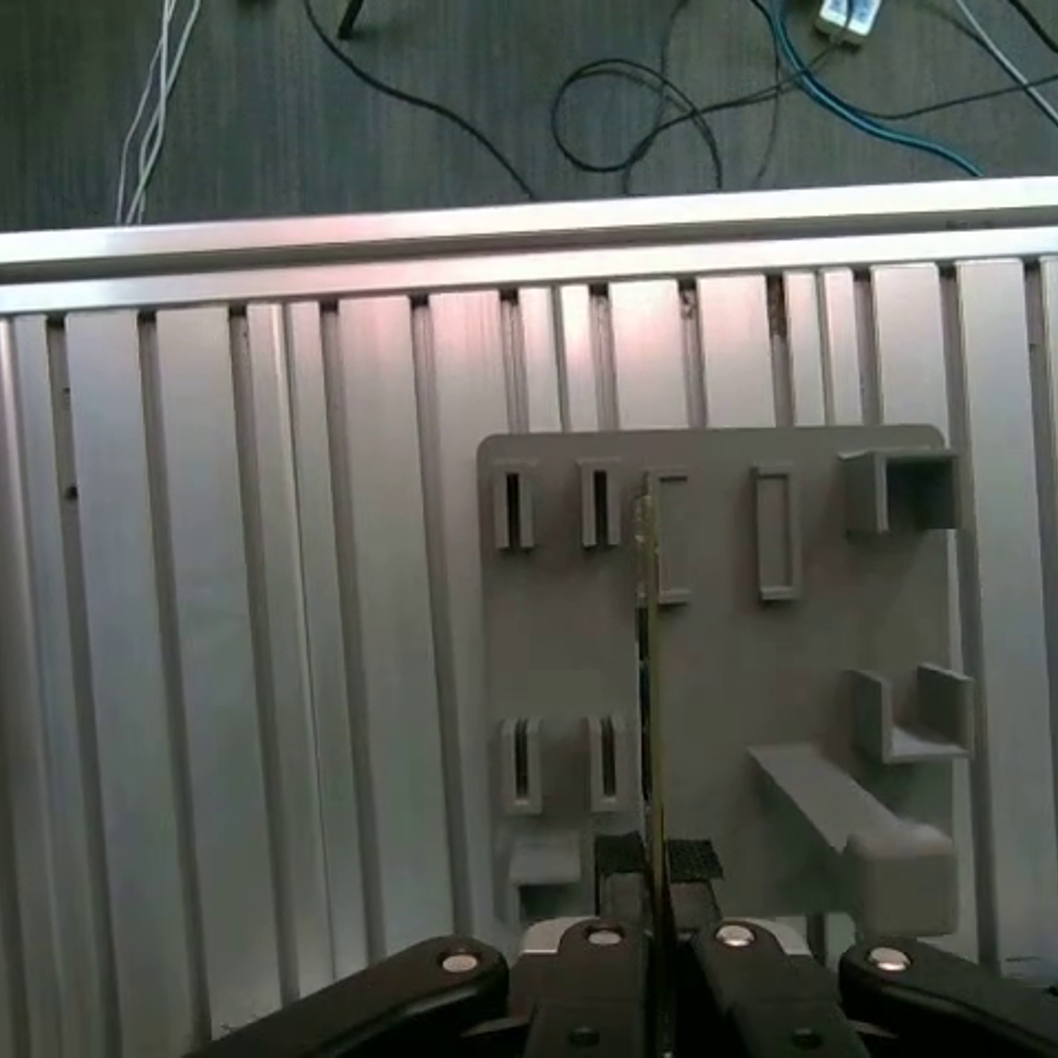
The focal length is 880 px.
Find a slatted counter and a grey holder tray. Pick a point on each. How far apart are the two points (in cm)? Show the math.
Slatted counter: at (228, 664), depth ≈ 38.1 cm
Grey holder tray: at (776, 664), depth ≈ 38.4 cm
Gap across the image ≈ 24.1 cm
Depth gap = 38.4 - 38.1 = 0.3 cm
Total distance = √(gap across the image² + depth gap²) = √(24.1² + 0.3²) = 24.1 cm
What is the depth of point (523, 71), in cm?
120.8
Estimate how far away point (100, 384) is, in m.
0.379
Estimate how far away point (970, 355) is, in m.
0.394
